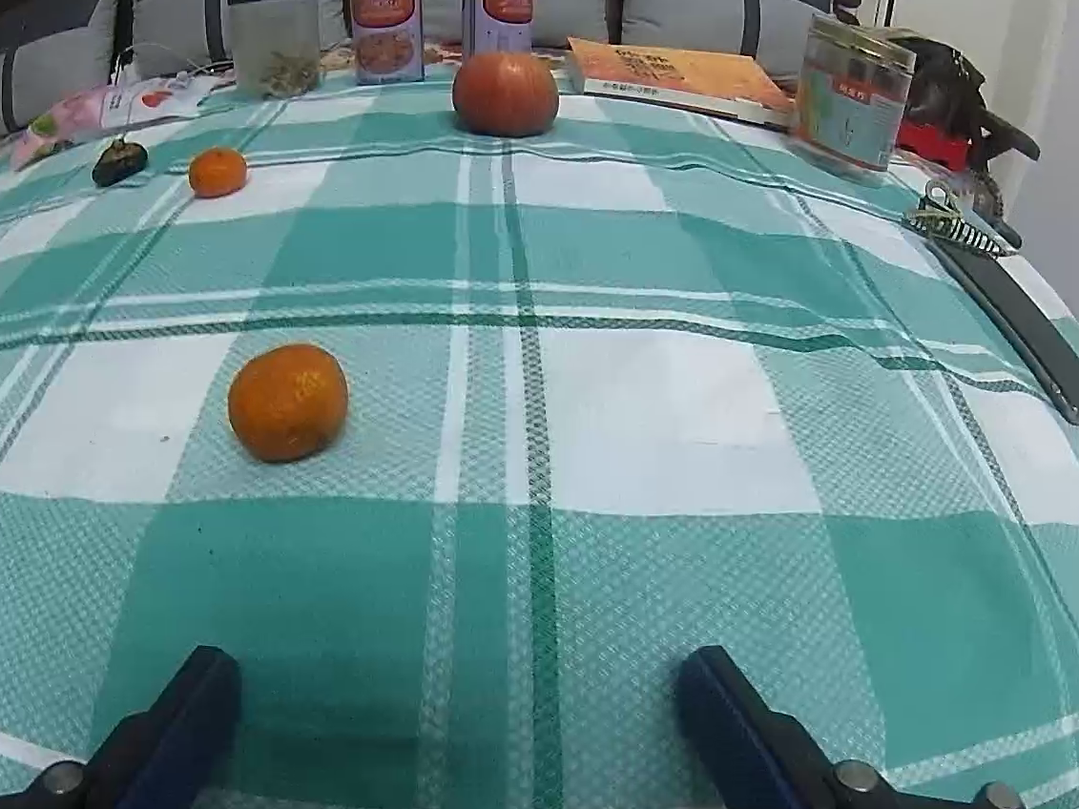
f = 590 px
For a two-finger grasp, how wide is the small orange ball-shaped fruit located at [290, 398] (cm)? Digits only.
3.1
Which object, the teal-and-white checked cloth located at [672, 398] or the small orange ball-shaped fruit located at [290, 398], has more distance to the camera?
teal-and-white checked cloth
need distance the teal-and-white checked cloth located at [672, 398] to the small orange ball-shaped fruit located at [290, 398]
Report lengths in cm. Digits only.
10.8
